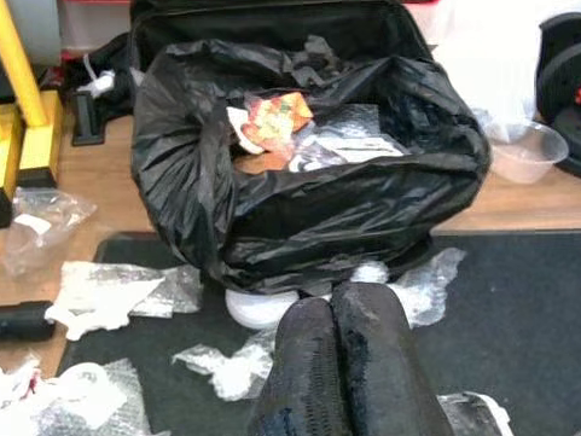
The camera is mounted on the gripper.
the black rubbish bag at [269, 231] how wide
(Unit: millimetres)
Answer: The breadth of the black rubbish bag at [269, 231] is about 481 mm.
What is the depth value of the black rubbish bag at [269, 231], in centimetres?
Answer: The distance from the camera to the black rubbish bag at [269, 231] is 65.0 cm.
